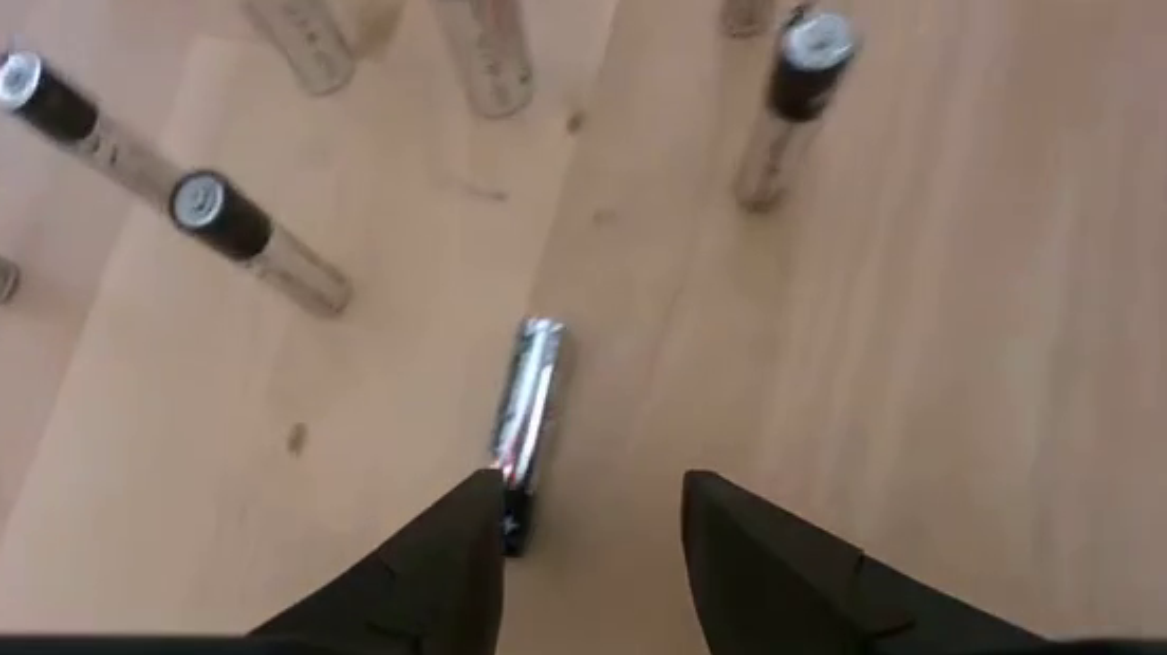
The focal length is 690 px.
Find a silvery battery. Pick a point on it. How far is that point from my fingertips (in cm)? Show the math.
Where the fingertips would meet: pixel (601, 507), depth: about 11.0 cm
Silvery battery: pixel (493, 85), depth: about 13.3 cm
Forward = object depth - fingertip depth = 13.3 - 11.0 = 2.3 cm
Right of the fingertips: about -1.9 cm
Down from the fingertips: about -7.8 cm
Distance = sqrt(forward^2 + right^2 + down^2) = sqrt(2.3^2 + (-1.9)^2 + (-7.8)^2) = 8.4 cm
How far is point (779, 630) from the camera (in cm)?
7.5
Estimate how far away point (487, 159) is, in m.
0.144
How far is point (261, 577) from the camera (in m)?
0.133
